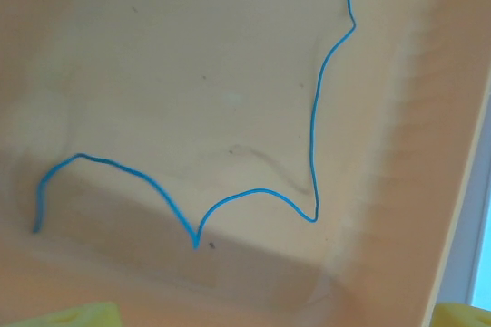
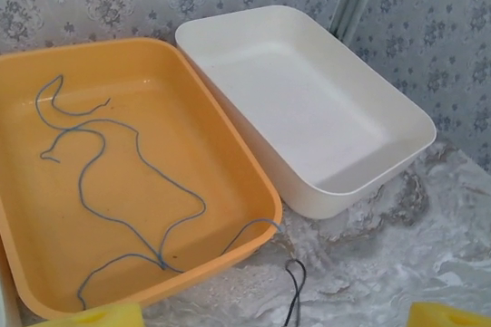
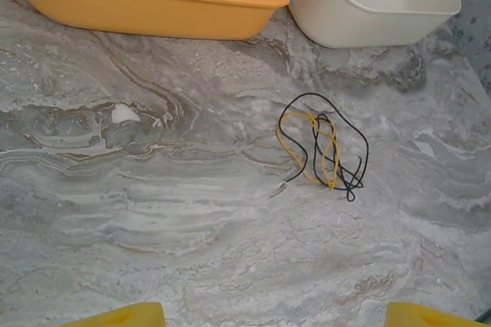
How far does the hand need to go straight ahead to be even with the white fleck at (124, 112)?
21.9 centimeters

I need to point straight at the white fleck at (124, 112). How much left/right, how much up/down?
Left: 12.3 centimeters, up: 0.3 centimeters

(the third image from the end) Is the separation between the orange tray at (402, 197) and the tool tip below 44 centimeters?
Yes

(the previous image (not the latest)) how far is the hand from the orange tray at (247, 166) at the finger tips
32.5 centimeters

